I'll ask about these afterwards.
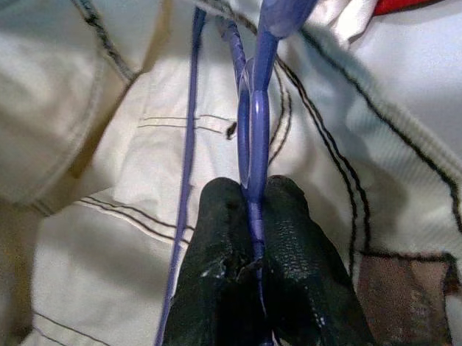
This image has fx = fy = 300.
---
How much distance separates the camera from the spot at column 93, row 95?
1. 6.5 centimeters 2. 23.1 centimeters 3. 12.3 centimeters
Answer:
2.
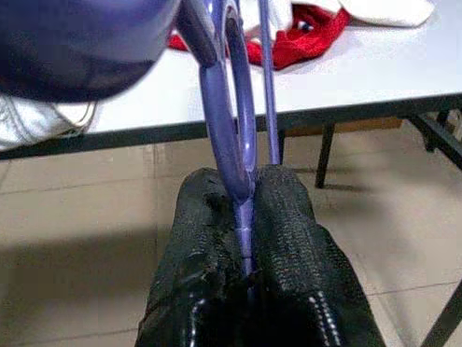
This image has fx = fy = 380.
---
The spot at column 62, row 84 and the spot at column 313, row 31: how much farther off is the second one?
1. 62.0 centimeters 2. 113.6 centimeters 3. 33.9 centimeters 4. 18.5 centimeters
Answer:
3.
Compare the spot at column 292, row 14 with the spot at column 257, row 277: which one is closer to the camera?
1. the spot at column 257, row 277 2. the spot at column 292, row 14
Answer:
1.
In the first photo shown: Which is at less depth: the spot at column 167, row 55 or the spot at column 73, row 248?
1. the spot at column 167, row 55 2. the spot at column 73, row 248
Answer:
2.
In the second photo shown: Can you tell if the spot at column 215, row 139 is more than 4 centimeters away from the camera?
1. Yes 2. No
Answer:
1.
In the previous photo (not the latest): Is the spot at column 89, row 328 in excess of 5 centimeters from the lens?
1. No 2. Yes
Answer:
2.
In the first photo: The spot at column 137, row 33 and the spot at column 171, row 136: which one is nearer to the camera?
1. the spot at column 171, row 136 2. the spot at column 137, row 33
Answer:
1.
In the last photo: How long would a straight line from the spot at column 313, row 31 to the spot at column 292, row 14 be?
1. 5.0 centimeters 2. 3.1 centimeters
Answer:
2.
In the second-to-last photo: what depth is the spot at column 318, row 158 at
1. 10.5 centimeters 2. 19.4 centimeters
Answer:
1.
